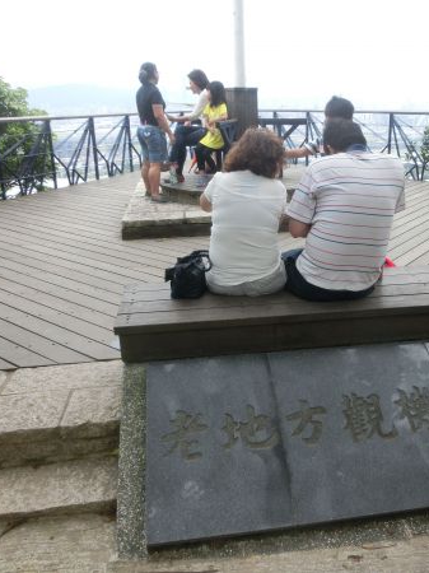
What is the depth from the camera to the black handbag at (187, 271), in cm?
225.2
